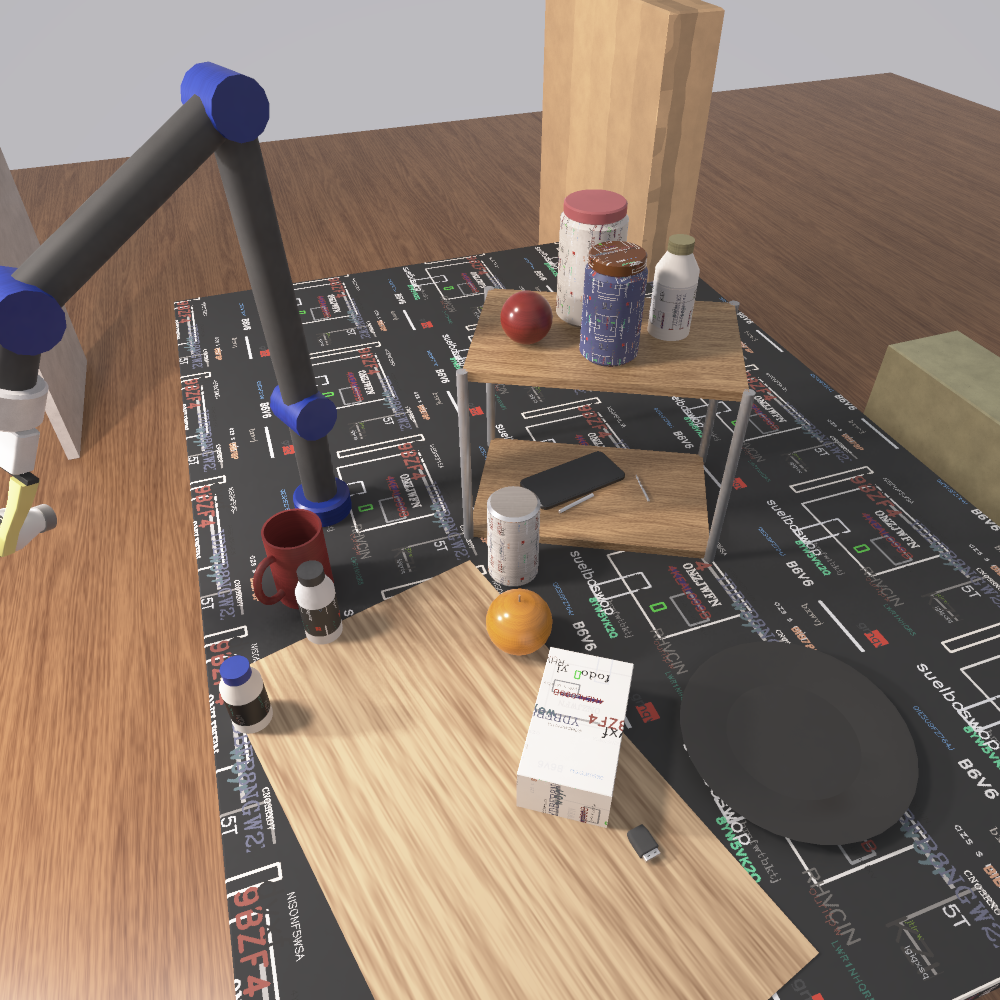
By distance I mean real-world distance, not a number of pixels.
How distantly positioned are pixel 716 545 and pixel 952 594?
11.95 inches

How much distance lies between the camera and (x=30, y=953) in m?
1.31

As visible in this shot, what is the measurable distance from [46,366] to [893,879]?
2.28 meters

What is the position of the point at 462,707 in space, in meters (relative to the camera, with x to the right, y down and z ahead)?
(-0.042, 0.234, 0.891)

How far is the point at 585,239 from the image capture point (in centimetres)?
91.4

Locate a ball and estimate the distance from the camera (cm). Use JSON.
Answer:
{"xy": [526, 317], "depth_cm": 92.2}

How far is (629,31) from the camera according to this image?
4.838 feet

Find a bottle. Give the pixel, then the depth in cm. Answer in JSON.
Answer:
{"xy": [244, 695], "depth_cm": 82.6}

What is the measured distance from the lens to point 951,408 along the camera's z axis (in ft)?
6.70

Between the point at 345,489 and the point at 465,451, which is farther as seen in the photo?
the point at 345,489

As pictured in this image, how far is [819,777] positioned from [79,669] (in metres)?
1.56

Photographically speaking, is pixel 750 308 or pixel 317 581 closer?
pixel 317 581

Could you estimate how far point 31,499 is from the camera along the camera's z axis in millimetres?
788

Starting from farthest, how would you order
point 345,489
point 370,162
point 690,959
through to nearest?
point 370,162
point 345,489
point 690,959

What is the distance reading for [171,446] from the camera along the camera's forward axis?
7.692 ft

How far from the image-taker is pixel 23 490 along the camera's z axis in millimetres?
770

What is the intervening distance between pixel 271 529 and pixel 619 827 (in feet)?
1.74

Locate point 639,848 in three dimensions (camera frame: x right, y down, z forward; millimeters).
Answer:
(134, 335, 759)

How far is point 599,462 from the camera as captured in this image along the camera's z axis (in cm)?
118.6
